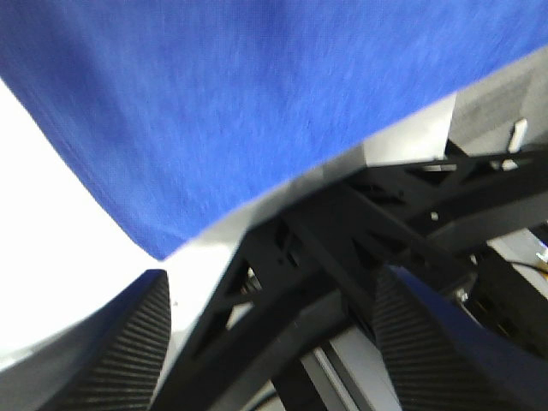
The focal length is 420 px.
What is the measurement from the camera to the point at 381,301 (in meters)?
0.117

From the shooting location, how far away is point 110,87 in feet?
0.443

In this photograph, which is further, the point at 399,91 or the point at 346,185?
the point at 346,185

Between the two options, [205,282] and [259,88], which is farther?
[205,282]

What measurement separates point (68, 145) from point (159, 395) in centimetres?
27.1

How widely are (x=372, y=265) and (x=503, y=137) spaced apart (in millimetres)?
1691

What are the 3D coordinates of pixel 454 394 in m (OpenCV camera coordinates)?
(0.033, 0.037, 0.077)

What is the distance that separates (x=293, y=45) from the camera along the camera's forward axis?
0.157 meters

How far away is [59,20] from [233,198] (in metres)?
0.104

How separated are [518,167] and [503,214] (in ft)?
0.162

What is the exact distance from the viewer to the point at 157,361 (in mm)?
108

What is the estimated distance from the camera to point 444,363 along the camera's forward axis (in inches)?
3.19

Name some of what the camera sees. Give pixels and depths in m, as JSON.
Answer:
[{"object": "towel", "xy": [256, 95], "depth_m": 0.164}]

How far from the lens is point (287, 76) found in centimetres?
16.5

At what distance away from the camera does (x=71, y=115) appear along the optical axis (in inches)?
5.32

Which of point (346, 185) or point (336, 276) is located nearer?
point (336, 276)

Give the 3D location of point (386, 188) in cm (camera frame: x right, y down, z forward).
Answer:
(13.2, 0.2, 48.9)

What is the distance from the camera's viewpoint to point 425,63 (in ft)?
0.648
